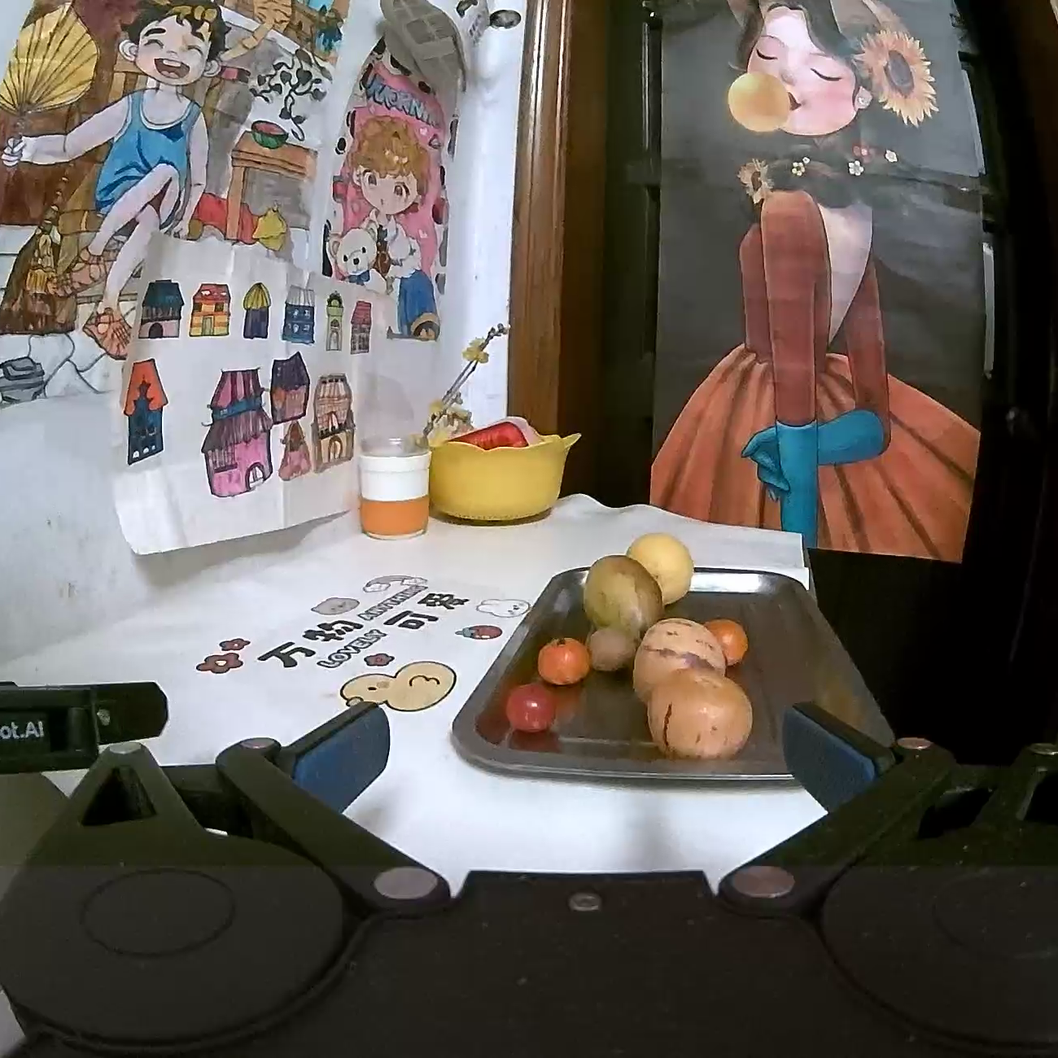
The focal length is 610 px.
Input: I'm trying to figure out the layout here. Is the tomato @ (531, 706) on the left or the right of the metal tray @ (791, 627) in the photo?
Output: left
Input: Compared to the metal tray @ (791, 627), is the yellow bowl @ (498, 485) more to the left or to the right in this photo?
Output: left
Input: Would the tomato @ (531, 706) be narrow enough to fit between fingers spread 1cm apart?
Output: no
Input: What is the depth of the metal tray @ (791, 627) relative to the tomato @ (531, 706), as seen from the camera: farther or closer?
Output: farther
